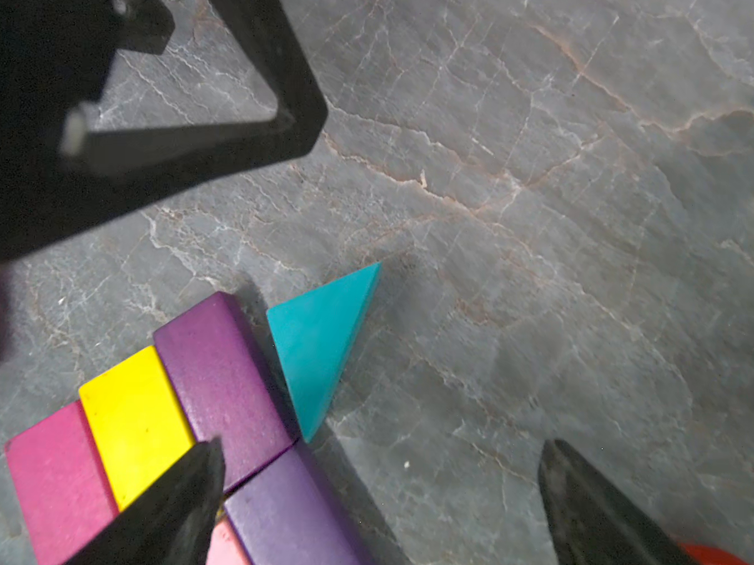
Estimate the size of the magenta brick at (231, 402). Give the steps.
Actual span ≈ 5.9 cm
Edge pixels: (190, 309), (261, 468)
Span in pixels = sqrt((261 - 190)^2 + (468 - 309)^2) = 174 px
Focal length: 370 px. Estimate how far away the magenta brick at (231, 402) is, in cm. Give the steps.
Distance = focal length * actual span / span in pixels = 370 * 5.9 / 174 = 12.5 cm
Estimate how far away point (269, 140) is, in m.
0.092
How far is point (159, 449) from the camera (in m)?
0.130
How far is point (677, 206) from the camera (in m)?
0.161
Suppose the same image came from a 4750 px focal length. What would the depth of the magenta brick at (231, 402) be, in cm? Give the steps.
Distance = focal length * actual span / span in pixels = 4750 * 5.9 / 174 = 161.1 cm
